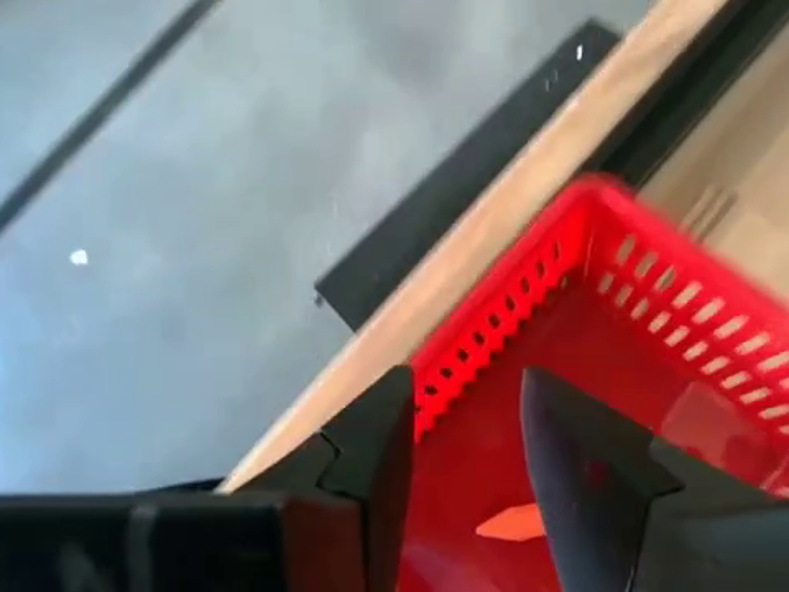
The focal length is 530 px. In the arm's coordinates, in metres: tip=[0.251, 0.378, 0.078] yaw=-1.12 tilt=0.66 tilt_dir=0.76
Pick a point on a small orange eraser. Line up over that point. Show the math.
Small orange eraser: at (510, 523)
Where the gripper would land: (512, 417)
Offset right in the image: about -0.001 m
Offset up in the image: about -0.035 m
Image right, in the arm's axes = (cos(yaw), sin(yaw)) = (cos(-1.12), sin(-1.12)) = (0.436, -0.900)
Image up, in the arm's axes = (-sin(yaw), cos(yaw)) = (0.900, 0.436)
Move = offset right * image right + offset up * image up = -0.001 * (0.436, -0.900) + (-0.035) * (0.900, 0.436) = (-0.032, -0.014) m
New position = tip + move = (0.251, 0.378) + (-0.032, -0.014) = (0.219, 0.364) m
Distance to move = sqrt((-0.032)^2 + (-0.014)^2) = 0.035 m
Already lined up (within 0.02 m)? 0.035 >= 0.02, so no
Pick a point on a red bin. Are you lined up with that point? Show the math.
Red bin: at (671, 329)
Where the gripper would land: (512, 417)
Offset right in the image: about 0.053 m
Offset up in the image: about 0.025 m
Image right, in the arm's axes = (cos(yaw), sin(yaw)) = (cos(-1.12), sin(-1.12)) = (0.436, -0.900)
Image up, in the arm's axes = (-sin(yaw), cos(yaw)) = (0.900, 0.436)
Move = offset right * image right + offset up * image up = 0.053 * (0.436, -0.900) + 0.025 * (0.900, 0.436) = (0.046, -0.037) m
New position = tip + move = (0.251, 0.378) + (0.046, -0.037) = (0.297, 0.341) m
Distance to move = sqrt(0.046^2 + (-0.037)^2) = 0.059 m
Lined up (within 0.02 m)? 0.059 >= 0.02, so no
